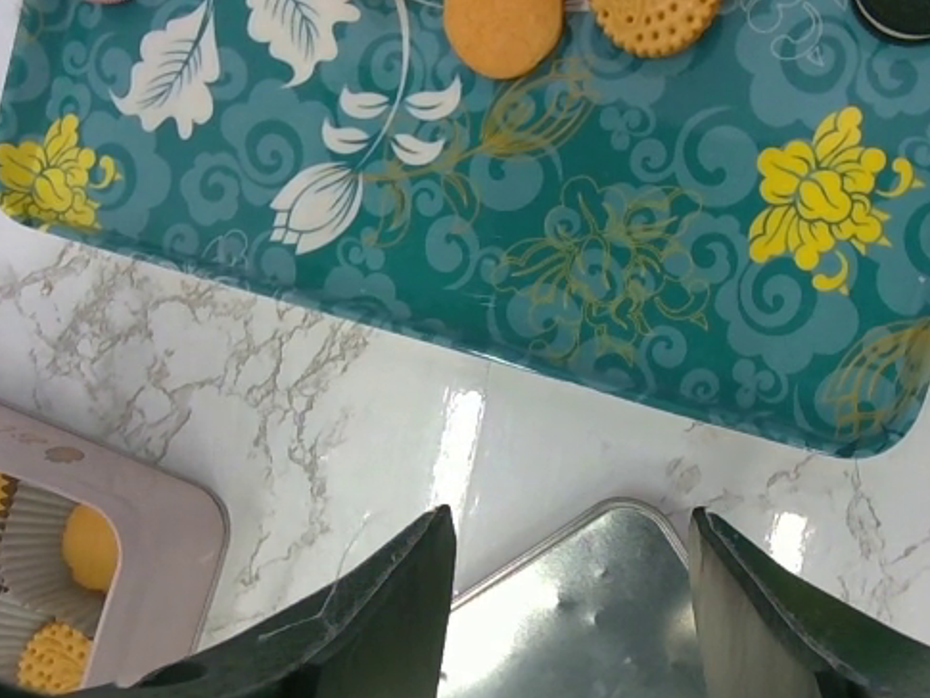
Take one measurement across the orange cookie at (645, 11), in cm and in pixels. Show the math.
True size ≈ 4.2 cm
Edges: (595, 11), (716, 11)
Size in pixels = 716 - 595 = 121 px
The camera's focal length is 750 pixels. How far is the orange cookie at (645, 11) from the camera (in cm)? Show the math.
Distance = focal length * true size / size in pixels = 750 * 4.2 / 121 = 26.0 cm
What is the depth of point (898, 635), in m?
0.09
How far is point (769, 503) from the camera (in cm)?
27.3
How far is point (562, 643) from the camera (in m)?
0.28
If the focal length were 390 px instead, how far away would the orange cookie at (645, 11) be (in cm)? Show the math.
Distance = focal length * true size / size in pixels = 390 * 4.2 / 121 = 13.5 cm
